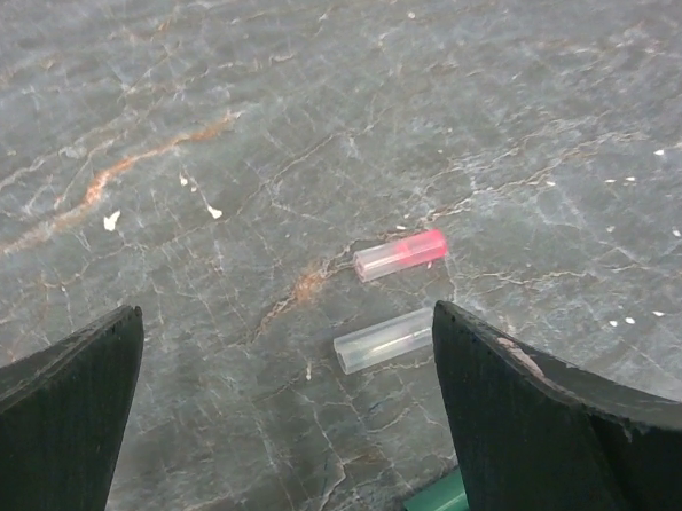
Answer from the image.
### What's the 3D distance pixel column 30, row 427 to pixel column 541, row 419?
That's roughly 8.7 cm.

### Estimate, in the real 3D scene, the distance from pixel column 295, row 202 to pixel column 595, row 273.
roughly 13.6 cm

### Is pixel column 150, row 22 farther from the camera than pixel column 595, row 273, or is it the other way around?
Pixel column 150, row 22.

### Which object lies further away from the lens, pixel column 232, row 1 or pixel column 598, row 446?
Pixel column 232, row 1, I'd say.

